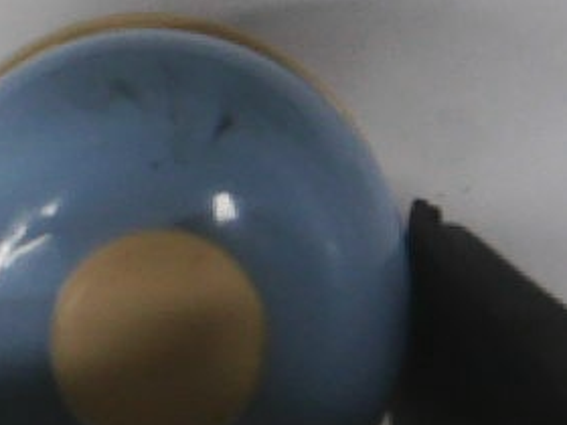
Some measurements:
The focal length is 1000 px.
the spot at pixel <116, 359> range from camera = 92 millimeters
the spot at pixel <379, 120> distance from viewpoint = 156 millimeters
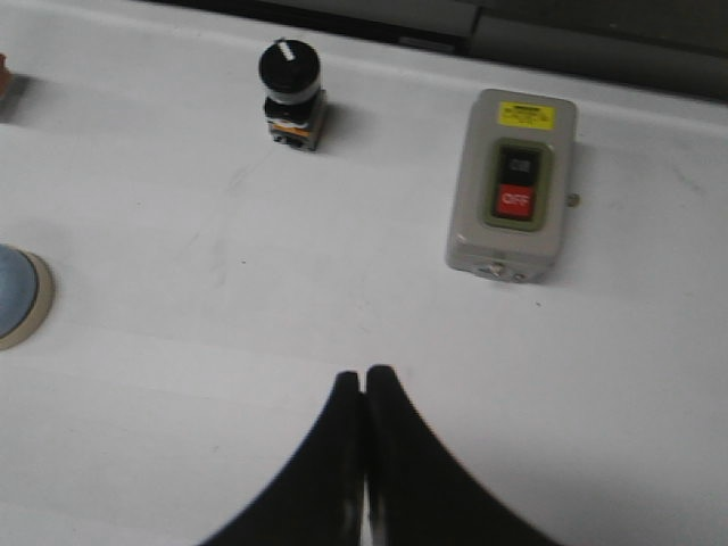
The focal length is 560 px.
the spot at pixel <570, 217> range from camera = 361 millimeters
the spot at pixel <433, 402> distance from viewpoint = 328 millimeters
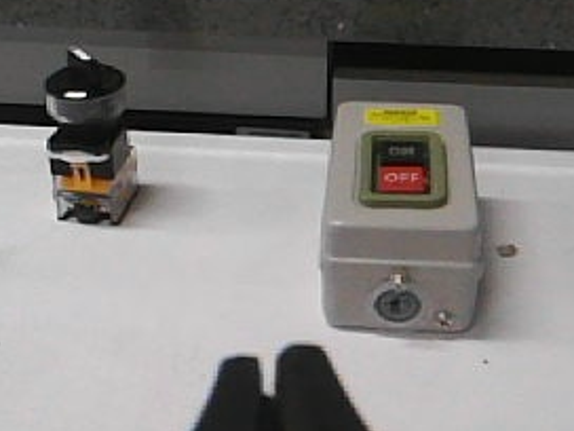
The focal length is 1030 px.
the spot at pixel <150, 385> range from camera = 383 millimeters
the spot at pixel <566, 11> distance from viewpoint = 475 millimeters
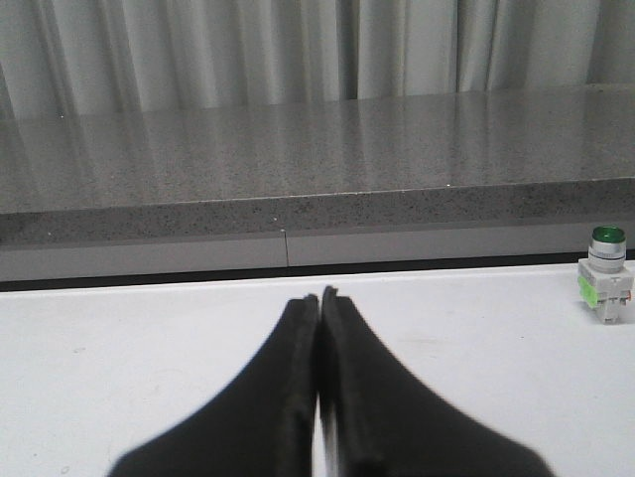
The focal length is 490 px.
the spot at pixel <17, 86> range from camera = 1035 millimeters
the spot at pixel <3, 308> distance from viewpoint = 523 millimeters
